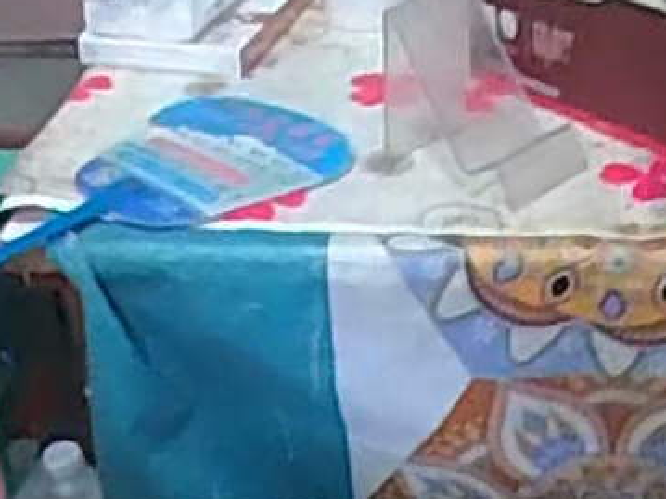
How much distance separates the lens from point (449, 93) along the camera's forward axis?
0.897m

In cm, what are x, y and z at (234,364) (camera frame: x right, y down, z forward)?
(-6.0, 7.0, 79.1)

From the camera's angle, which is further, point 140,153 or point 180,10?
point 180,10

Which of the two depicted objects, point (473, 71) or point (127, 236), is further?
point (473, 71)

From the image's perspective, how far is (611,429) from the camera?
0.789m

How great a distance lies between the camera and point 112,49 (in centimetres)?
93.3

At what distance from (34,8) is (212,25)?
0.183 meters

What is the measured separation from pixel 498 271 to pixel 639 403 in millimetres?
124

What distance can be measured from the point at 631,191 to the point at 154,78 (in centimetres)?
34.0

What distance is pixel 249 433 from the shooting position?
0.822m

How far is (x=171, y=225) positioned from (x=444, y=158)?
0.173 meters

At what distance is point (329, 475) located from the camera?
830 millimetres

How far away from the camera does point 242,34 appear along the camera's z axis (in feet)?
3.078

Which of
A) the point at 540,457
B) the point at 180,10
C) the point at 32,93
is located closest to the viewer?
the point at 540,457

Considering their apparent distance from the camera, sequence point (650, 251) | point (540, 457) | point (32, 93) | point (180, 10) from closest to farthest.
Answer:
point (650, 251)
point (540, 457)
point (180, 10)
point (32, 93)

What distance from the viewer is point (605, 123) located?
0.813 m

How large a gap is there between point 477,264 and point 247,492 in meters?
0.229

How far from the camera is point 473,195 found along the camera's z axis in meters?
0.763

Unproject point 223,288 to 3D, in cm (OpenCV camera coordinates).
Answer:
(-6.4, 2.3, 75.9)

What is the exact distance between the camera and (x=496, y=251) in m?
0.734

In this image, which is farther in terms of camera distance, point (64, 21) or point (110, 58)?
point (64, 21)

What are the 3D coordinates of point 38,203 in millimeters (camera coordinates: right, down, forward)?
(-178, -29, 781)

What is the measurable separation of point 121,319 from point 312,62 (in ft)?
0.927
